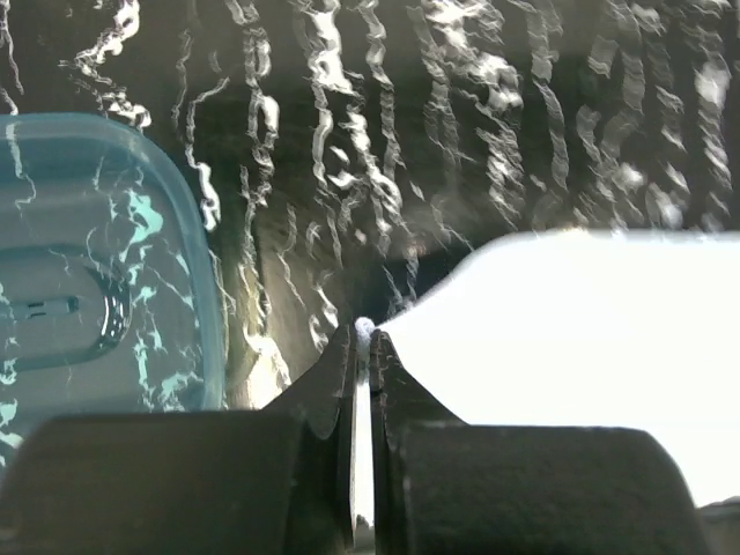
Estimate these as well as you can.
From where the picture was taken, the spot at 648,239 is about 39 cm away.
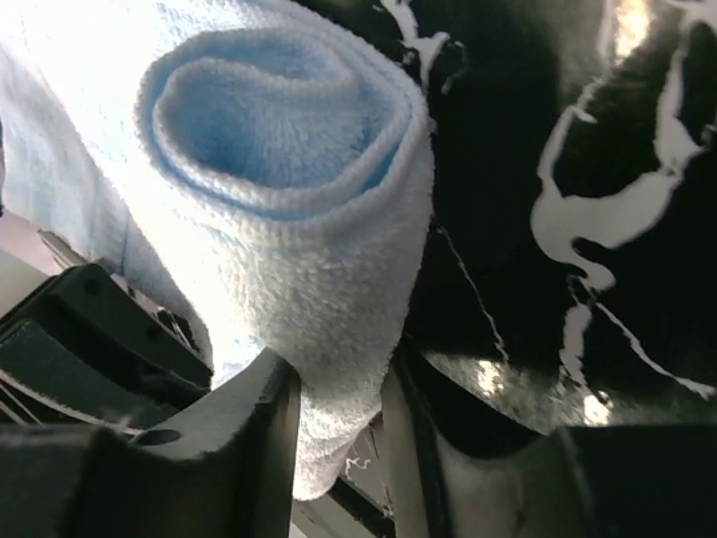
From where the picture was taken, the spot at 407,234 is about 10 cm away.
